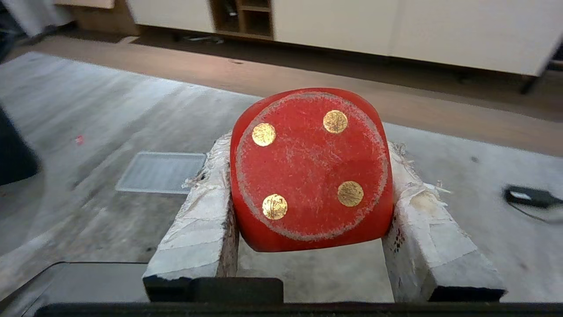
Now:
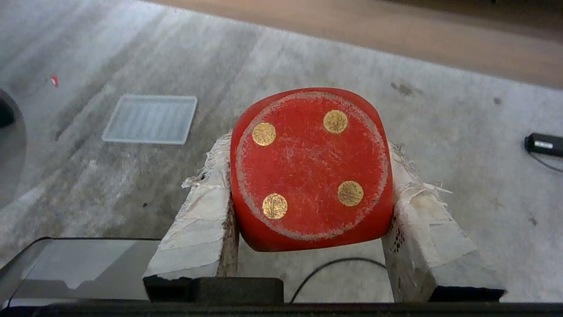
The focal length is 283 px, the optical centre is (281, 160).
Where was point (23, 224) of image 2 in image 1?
[26, 268]
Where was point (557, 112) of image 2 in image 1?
[529, 169]
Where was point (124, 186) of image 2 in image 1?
[131, 231]
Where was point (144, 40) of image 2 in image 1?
[162, 108]
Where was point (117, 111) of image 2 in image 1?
[132, 165]
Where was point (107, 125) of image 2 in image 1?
[121, 177]
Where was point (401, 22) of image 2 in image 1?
[385, 96]
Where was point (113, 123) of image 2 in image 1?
[127, 175]
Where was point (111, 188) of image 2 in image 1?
[118, 233]
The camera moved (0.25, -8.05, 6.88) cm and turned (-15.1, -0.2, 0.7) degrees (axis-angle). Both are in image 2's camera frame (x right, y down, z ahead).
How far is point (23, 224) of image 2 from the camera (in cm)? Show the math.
In image 1: (26, 268)
Lens distortion: small
Without the rotation = (26, 268) rotated by (15.1, 0.2, -0.7) degrees = (44, 191)
Disparity in y = 191 − 224 = -33 px
Pixels from centre = 191 − 160 = 31 px
Depth = (focal length × move down − pixels from centre × move ahead) ÷ disparity = (283 × (-8.05) − 31 × 6.88) ÷ (-33) = (-2278.15 − 213.28) ÷ (-33) = -2491.43 ÷ (-33) = 75.5 cm
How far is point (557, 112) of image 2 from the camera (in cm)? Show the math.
In image 1: (529, 169)
Lens distortion: too large to triangulate
Depth by eye ≈ 85.7 cm
